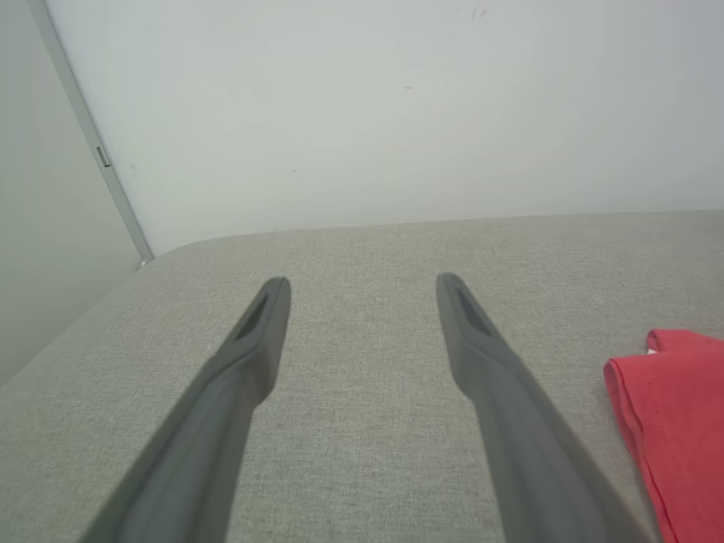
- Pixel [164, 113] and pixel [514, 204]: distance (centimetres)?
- Best guess: 63.1 cm.
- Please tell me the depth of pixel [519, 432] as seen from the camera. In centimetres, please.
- 6.4 cm, roughly.
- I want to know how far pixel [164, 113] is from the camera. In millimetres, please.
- Estimated at 641 mm.
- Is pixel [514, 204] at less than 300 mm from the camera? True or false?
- false
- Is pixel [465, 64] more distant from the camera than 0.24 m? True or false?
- true
